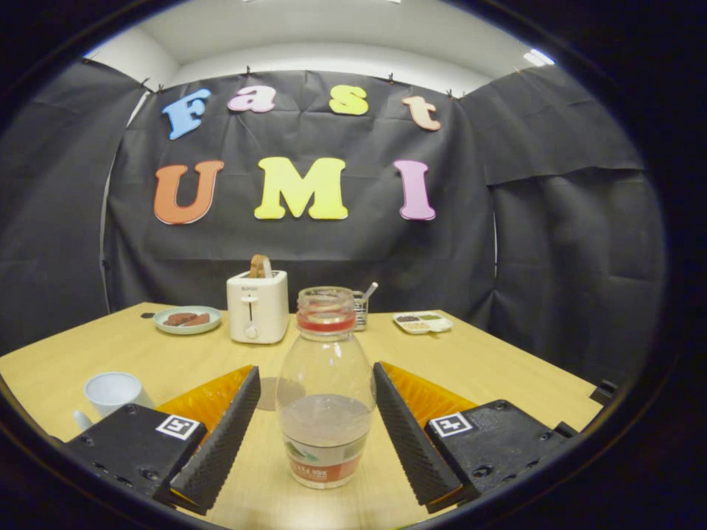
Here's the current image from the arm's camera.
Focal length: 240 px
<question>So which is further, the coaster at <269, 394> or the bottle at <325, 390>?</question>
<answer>coaster</answer>
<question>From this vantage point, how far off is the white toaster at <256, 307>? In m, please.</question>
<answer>0.46</answer>
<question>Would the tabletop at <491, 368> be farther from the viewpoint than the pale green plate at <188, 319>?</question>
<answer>No</answer>
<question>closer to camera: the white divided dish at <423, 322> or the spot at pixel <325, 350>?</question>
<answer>spot at pixel <325, 350></answer>
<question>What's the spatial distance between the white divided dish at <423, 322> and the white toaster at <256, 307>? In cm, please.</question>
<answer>47</answer>
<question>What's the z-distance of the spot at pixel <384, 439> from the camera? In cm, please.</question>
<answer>22</answer>
